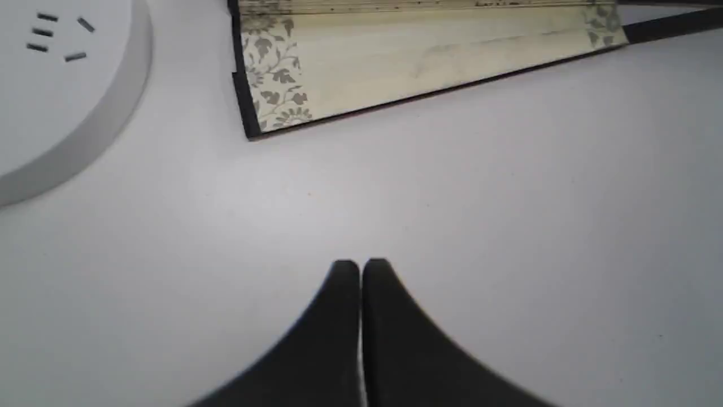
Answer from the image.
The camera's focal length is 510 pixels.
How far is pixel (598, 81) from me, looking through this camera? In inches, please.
10.3 in, roughly.
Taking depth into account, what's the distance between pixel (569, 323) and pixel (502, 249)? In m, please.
Roughly 0.045 m in a straight line.
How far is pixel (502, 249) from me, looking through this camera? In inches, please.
I'd say 9.4 in.
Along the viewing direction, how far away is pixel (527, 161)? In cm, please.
Approximately 24.8 cm.
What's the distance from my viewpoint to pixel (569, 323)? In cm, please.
Its depth is about 23.5 cm.
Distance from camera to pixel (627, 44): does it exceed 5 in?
Yes
